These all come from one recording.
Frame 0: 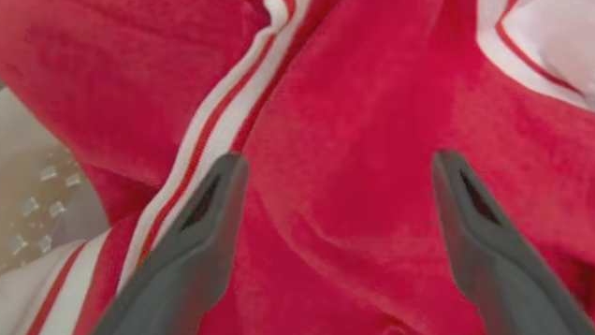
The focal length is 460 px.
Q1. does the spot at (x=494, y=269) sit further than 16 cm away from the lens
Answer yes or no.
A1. no

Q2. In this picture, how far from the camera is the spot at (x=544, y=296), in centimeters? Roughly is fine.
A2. 7 cm

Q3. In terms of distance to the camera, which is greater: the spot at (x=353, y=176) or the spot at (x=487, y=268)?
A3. the spot at (x=353, y=176)

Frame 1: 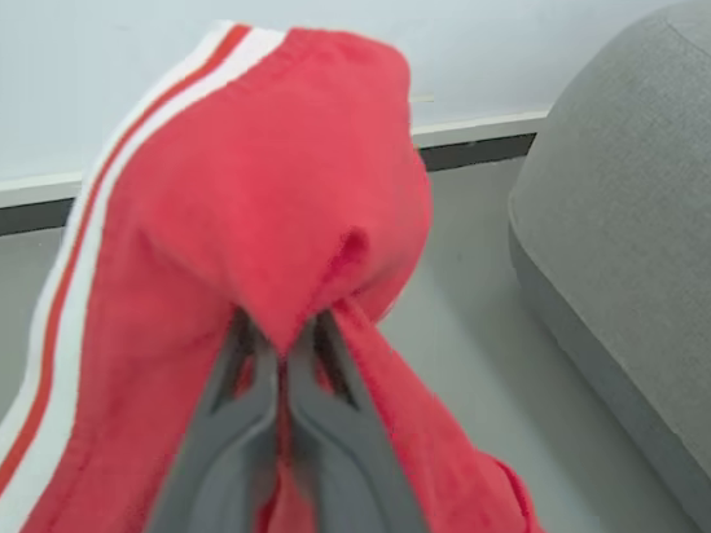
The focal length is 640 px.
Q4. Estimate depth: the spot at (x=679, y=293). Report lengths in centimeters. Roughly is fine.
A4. 48 cm

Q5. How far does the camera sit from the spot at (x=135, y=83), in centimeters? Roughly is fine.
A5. 60 cm

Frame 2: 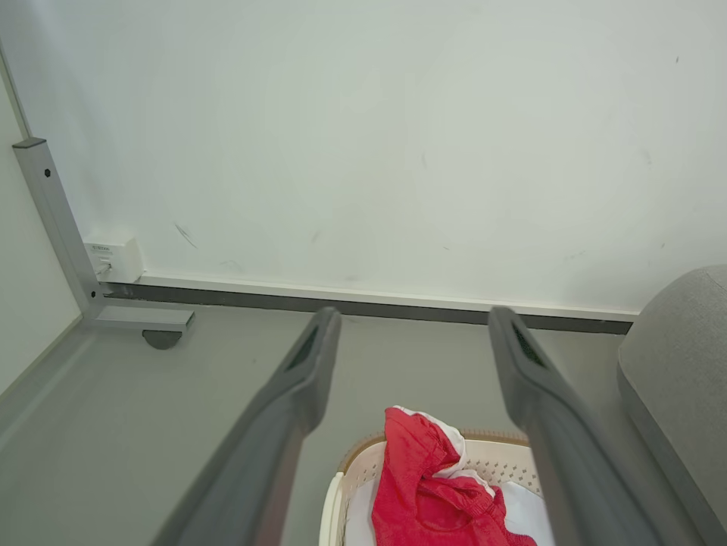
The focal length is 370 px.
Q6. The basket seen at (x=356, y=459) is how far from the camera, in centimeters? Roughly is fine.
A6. 42 cm

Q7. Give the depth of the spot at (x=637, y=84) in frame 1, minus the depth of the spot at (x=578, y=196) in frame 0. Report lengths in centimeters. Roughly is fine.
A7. 36 cm

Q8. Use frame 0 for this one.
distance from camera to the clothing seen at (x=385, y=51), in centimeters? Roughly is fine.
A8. 13 cm

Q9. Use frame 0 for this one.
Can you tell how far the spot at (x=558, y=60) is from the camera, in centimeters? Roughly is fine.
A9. 15 cm

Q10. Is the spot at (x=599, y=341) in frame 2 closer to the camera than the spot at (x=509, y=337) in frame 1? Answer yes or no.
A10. no

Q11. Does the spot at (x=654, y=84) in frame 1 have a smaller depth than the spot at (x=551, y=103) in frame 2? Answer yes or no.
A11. yes

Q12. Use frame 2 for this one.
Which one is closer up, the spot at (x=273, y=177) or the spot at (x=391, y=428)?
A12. the spot at (x=391, y=428)

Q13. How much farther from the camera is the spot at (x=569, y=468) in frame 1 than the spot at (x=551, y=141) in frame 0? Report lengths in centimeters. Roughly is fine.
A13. 44 cm

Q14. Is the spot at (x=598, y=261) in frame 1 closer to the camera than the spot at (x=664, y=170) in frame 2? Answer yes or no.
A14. yes

